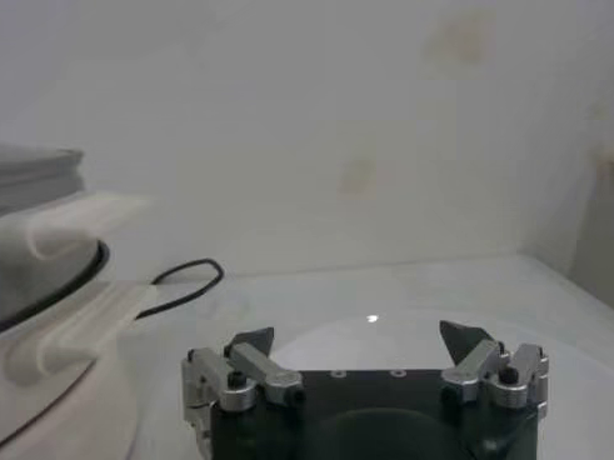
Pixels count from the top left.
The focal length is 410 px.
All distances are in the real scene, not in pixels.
- Point [94, 160] and point [324, 351]: distance? Round it.
- Roughly 17 in
- Need depth of point [86, 168] from the camera. Round it.
- Roughly 23 in
- I'm trying to figure out if point [324, 351] or point [233, 103] is closer to the camera. Which?
- Point [324, 351]
- How far does point [159, 439] lie from the point of view of this shot? Round it.
- Roughly 13 in
